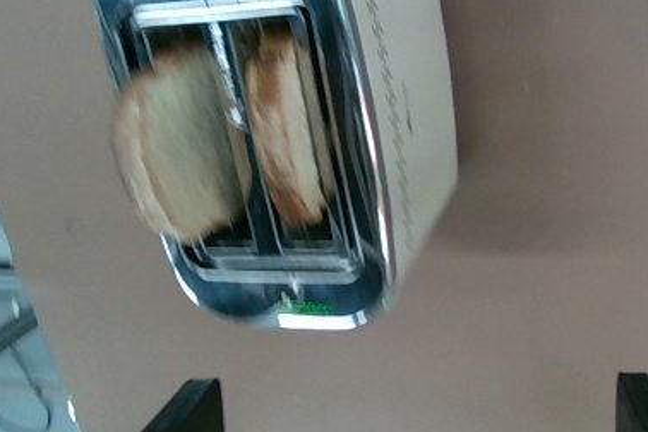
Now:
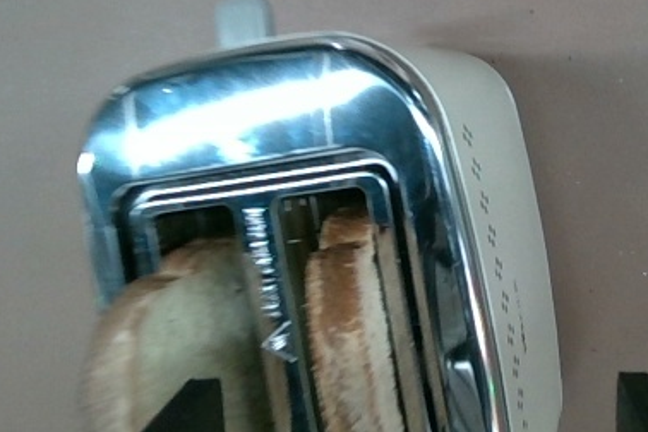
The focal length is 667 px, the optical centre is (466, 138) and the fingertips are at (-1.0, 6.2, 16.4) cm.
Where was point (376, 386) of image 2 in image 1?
[291, 144]
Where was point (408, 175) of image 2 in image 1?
[317, 12]
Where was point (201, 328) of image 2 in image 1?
[186, 107]
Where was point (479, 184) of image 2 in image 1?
[373, 17]
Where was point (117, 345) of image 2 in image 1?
[131, 113]
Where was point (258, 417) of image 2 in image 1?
[227, 169]
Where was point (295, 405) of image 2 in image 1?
[251, 160]
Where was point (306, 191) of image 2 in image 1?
[251, 18]
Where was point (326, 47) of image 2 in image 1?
out of view
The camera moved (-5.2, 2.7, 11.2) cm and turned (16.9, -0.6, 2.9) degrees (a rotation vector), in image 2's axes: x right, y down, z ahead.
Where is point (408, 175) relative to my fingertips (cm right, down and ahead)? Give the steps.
Match in image 1: (317, 12)
Lens distortion: small
Without the rotation = (317, 12) rotated by (-16.9, 0.6, -2.9) degrees = (325, 218)
Disparity in x = 325 − 408 = -83 px
Pixels from centre = 325 − 466 = -141 px
Depth = (focal length × move right − pixels from centre × move ahead) / disparity = (667 × (-5.2) − (-141) × 11.2) / (-83) = (-3468.4 − (-1579.2)) / (-83) = -1889.2 / (-83) = 22.8 cm
Right of the camera = (x − centre x) × depth / focal length = (408 − 466) × 22.8 / 667 = -2.0 cm
Down from the camera = (y − centre y) × depth / focal length = (175 − 138) × 22.8 / 667 = 1.3 cm
Offset = (right, down, depth) − fingertips = (-2.0, 1.3, 22.8) − (-1.0, 6.2, 16.4) = (-1.0, -4.9, 6.4) cm
Would the fingertips close on that exact spot? no
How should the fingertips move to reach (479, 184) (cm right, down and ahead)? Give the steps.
Match in image 1: (373, 17)
Lens distortion: small
Without the rotation = (373, 17) rotated by (-16.9, 0.6, -2.9) degrees = (380, 220)
Disparity in x = 380 − 479 = -99 px
Pixels from centre = 380 − 466 = -86 px
Depth = (focal length × move right − pixels from centre × move ahead) / disparity = (667 × (-5.2) − (-86) × 11.2) / (-99) = (-3468.4 − (-963.2)) / (-99) = -2505.2 / (-99) = 25.3 cm
Right of the camera = (x − centre x) × depth / focal length = (479 − 466) × 25.3 / 667 = 0.5 cm
Down from the camera = (y − centre y) × depth / focal length = (184 − 138) × 25.3 / 667 = 1.7 cm
Offset = (right, down, depth) − fingertips = (0.5, 1.7, 25.3) − (-1.0, 6.2, 16.4) = (1.5, -4.5, 8.9) cm
Would the fingertips close on that exact spot? no
